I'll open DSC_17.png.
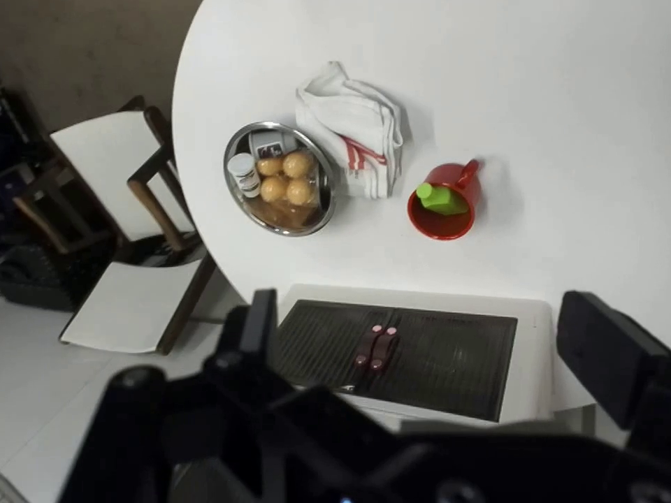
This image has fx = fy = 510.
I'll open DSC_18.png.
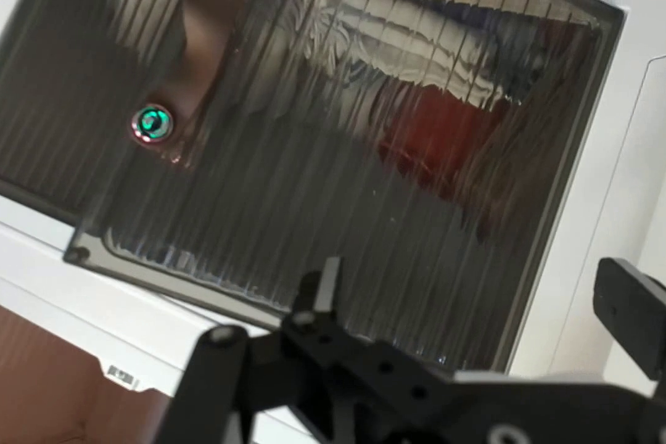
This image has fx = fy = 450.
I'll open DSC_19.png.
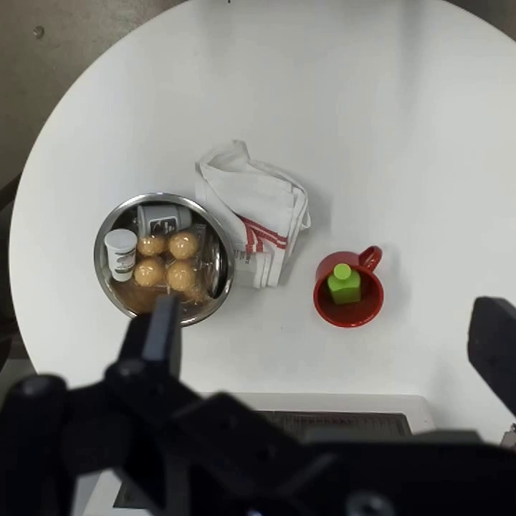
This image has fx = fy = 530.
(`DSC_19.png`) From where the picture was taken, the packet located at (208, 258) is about 0.74 meters away.
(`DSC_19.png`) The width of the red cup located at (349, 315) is 0.09 meters.
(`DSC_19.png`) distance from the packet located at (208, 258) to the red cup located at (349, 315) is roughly 0.21 meters
